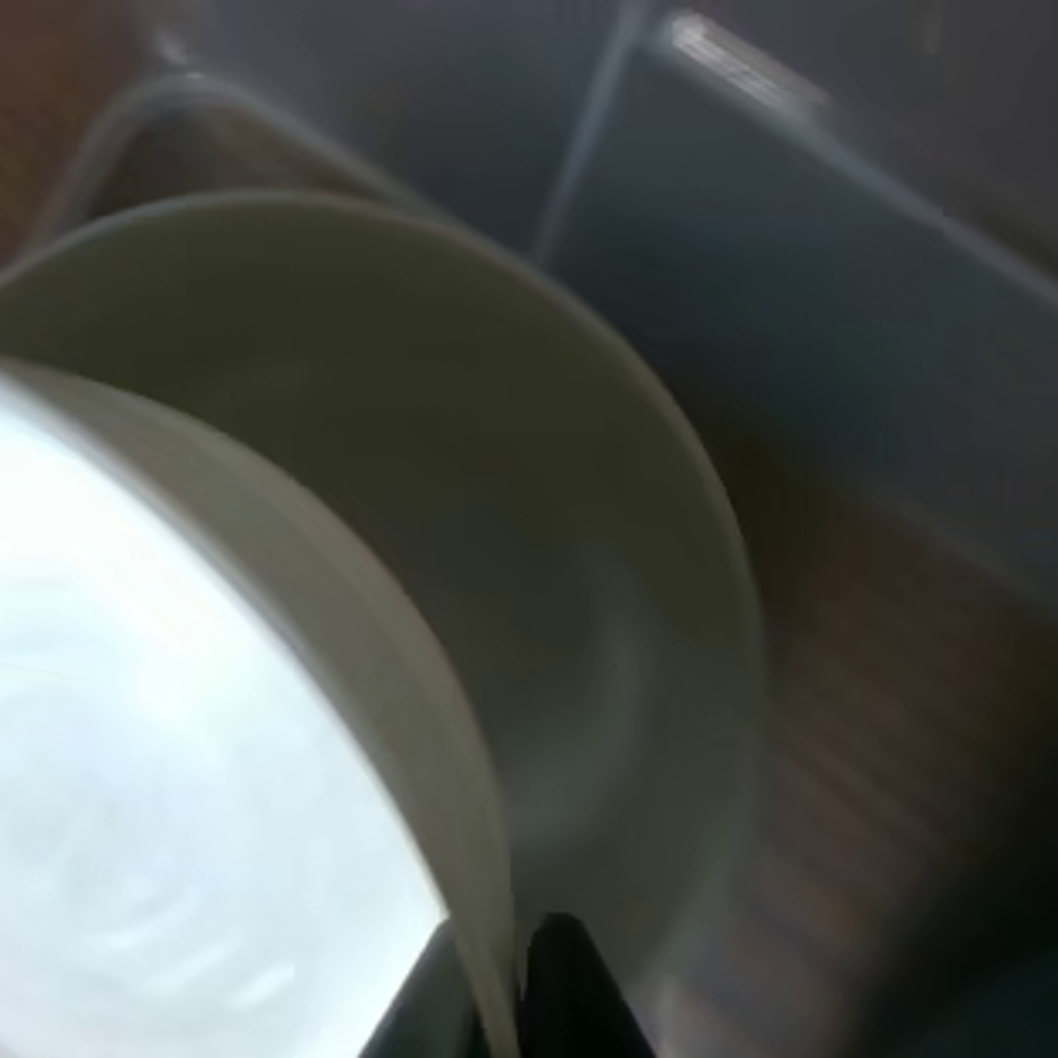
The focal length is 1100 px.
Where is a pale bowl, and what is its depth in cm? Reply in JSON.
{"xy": [596, 545], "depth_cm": 18.6}
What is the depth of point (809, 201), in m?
0.18
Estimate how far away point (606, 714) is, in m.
0.19
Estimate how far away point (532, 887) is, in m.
0.19
